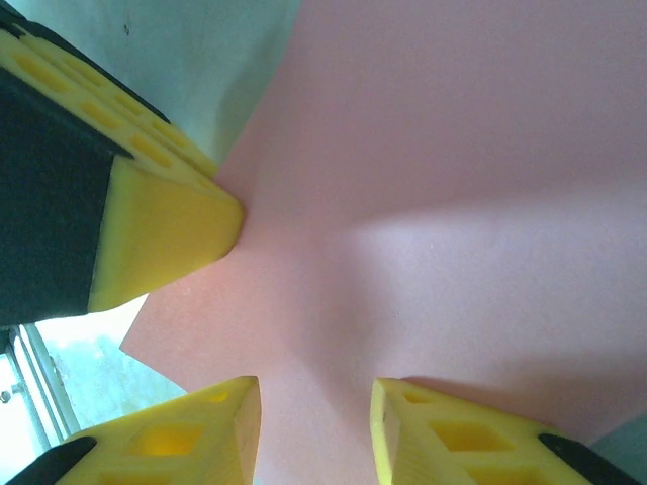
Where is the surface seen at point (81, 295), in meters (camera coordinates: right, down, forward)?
(-0.048, 0.010, 0.079)

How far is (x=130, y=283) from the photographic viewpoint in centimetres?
8.3

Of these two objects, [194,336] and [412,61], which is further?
[194,336]

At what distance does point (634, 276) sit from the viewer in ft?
0.198

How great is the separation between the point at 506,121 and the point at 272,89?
0.058 m

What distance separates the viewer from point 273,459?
0.394ft

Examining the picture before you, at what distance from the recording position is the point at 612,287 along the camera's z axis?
6.2 cm

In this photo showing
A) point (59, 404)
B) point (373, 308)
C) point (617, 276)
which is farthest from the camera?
point (59, 404)

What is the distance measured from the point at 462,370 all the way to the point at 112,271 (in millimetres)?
73

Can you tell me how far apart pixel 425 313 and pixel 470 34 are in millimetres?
54

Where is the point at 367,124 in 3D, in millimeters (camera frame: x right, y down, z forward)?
(9, -26, 85)

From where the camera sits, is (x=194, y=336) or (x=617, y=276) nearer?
(x=617, y=276)

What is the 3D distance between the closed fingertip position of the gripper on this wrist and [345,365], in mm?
9

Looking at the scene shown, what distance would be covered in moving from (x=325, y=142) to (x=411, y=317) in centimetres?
4.4

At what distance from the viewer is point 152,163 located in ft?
0.268

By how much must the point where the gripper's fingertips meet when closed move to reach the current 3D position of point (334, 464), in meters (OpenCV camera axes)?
(0.002, 0.022, 0.010)

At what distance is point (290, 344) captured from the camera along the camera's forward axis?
0.357 ft

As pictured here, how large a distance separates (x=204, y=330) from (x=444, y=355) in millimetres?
83

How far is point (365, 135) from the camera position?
86 millimetres

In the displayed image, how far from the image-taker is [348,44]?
0.085 m

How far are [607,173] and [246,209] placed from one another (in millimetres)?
83

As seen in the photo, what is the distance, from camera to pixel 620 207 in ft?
0.198

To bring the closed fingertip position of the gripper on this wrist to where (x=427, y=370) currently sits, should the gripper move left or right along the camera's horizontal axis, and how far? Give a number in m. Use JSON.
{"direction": "right", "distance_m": 0.021}

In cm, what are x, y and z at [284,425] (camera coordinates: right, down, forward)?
(-1.1, 5.2, 11.5)

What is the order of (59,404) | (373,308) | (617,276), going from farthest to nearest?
(59,404) → (373,308) → (617,276)

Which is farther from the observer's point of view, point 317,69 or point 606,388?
point 317,69

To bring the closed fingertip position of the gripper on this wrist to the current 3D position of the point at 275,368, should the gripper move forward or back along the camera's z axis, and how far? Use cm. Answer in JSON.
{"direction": "forward", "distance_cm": 2.1}
